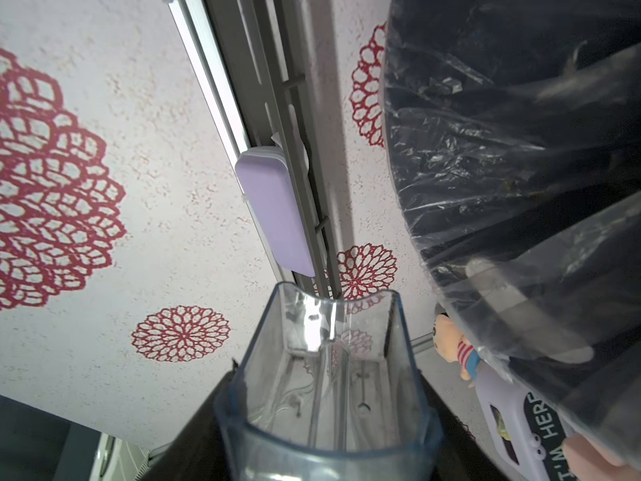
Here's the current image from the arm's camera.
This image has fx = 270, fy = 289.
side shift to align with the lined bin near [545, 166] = 14.4 centimetres to the right
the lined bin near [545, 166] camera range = 17.5 centimetres
